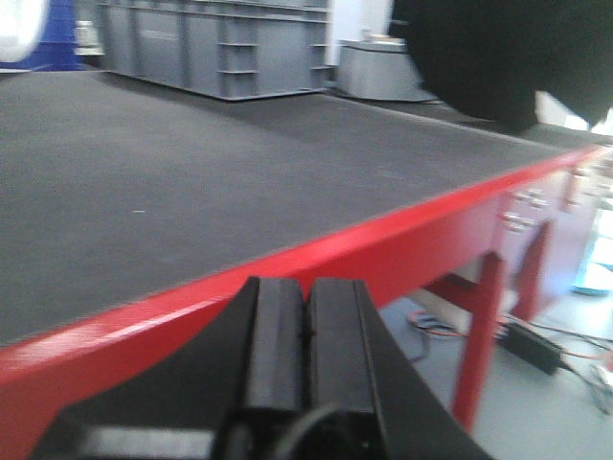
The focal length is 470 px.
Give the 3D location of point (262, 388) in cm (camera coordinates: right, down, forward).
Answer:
(-0.5, 2.9, 7.6)

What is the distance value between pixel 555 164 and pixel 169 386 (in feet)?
3.01

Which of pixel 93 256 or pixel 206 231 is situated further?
pixel 206 231

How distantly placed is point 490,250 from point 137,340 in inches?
25.28

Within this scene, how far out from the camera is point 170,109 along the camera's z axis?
1031 millimetres

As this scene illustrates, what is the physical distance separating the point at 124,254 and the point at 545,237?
82.9cm

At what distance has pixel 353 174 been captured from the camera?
0.69m

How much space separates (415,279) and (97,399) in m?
0.54

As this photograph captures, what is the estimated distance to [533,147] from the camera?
0.92m

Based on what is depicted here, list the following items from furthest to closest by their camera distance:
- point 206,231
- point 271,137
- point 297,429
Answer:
1. point 271,137
2. point 206,231
3. point 297,429

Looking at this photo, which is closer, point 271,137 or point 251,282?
point 251,282

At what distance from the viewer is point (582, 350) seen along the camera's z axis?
1.66m

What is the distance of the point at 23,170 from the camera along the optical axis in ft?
1.98

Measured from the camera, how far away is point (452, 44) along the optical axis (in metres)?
1.10

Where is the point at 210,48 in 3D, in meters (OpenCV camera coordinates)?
(-0.199, -0.373, 1.125)

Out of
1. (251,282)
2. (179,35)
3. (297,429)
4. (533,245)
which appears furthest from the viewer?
(179,35)

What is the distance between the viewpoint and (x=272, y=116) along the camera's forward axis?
3.409ft

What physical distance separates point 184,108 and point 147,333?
0.82 meters

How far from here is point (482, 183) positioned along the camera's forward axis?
69.1cm

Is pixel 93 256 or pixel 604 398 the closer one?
pixel 93 256

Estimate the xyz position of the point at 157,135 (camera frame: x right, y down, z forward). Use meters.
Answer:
(-0.235, -0.122, 0.816)

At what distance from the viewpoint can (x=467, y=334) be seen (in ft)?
2.84

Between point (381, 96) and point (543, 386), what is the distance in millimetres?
1046
